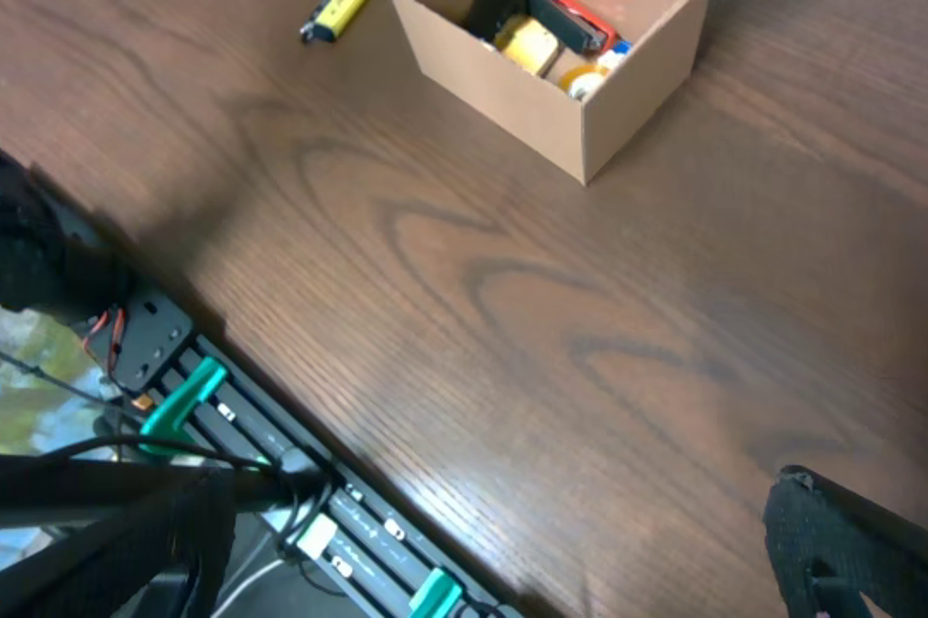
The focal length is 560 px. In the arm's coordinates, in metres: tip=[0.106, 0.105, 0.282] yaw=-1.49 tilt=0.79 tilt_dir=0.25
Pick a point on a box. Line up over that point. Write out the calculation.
Box: pixel (574, 129)
Going straight down, the gripper lands at: (569, 510)
Gap right in the image ≈ 0.016 m
Gap up in the image ≈ 0.249 m
Image right, in the arm's axes = (cos(yaw), sin(yaw)) = (cos(-1.49), sin(-1.49)) = (0.081, -0.997)
Image up, in the arm's axes = (-sin(yaw), cos(yaw)) = (0.997, 0.081)
Move = gap right × image right + gap up × image up = 0.016 × (0.081, -0.997) + 0.249 × (0.997, 0.081) = (0.250, 0.004) m
Goal = tip + move = (0.106, 0.105) + (0.250, 0.004) = (0.356, 0.109) m
Distance to move = √(0.250² + 0.004²) = 0.250 m
Lined up to begin with (within 0.02 m)? 0.250 ≥ 0.02, so no
